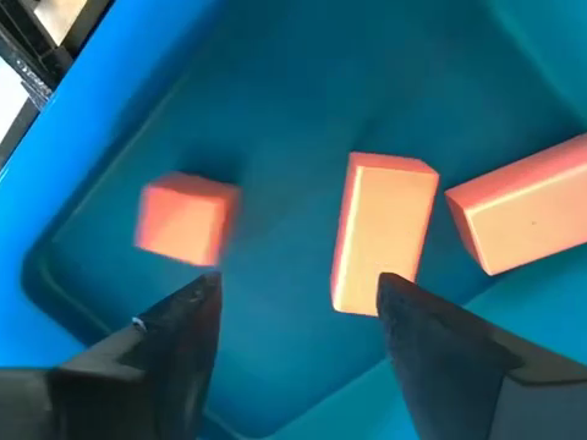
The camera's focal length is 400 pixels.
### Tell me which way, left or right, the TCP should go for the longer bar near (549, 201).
right

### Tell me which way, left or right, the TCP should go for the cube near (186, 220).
left

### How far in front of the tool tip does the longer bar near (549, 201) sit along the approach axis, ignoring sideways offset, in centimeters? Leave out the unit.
3.8

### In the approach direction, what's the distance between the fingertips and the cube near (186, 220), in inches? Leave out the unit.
2.0

